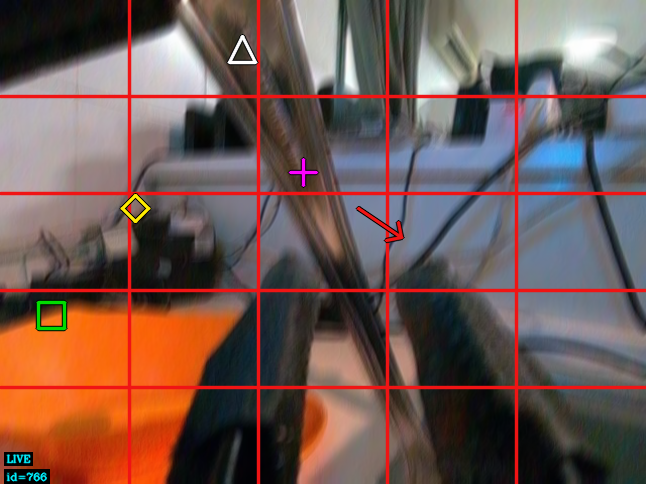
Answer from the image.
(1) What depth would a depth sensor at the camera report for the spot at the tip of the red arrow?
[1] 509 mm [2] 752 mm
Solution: 1
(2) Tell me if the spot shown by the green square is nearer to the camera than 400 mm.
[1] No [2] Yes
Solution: 2
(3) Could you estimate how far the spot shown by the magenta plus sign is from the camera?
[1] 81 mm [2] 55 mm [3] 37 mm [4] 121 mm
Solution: 1
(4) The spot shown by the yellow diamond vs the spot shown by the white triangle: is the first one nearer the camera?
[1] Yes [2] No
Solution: 2
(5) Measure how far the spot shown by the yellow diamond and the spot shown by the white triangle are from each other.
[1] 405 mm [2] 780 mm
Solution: 2
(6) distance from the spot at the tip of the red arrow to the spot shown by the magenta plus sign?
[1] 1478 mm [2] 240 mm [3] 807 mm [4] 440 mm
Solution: 4
